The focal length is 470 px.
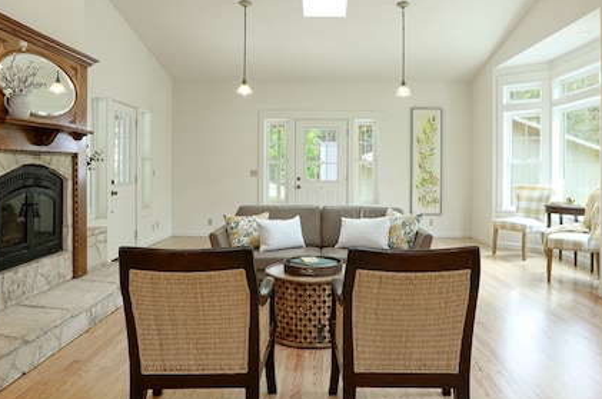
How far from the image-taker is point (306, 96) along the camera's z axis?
7.95m

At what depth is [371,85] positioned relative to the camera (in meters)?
7.89

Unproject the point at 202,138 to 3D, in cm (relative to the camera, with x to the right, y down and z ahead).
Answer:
(-167, -107, 815)

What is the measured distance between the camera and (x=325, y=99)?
7.95 meters

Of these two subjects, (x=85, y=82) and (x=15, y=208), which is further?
(x=85, y=82)

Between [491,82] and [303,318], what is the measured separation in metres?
5.26

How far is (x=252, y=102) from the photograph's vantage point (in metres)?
8.02

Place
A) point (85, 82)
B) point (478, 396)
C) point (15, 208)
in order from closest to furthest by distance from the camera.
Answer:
point (478, 396), point (15, 208), point (85, 82)

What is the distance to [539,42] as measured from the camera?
5425 mm

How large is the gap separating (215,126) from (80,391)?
5.84 metres

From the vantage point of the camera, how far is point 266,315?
245 centimetres

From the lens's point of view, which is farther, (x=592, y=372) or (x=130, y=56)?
(x=130, y=56)

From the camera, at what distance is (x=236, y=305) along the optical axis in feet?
6.53

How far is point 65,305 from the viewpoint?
3.61 m

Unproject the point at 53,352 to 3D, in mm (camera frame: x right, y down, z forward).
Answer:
(-1602, 983, 3268)

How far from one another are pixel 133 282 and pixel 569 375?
8.23 ft

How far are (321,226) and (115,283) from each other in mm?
1930

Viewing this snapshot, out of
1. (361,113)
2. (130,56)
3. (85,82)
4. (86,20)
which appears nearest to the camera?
(85,82)

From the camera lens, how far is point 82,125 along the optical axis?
4282 millimetres

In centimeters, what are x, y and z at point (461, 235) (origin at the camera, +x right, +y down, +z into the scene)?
(274, 60, 804)

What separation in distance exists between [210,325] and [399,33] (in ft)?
17.9

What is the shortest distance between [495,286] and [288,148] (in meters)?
4.24

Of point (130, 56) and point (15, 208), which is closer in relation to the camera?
point (15, 208)
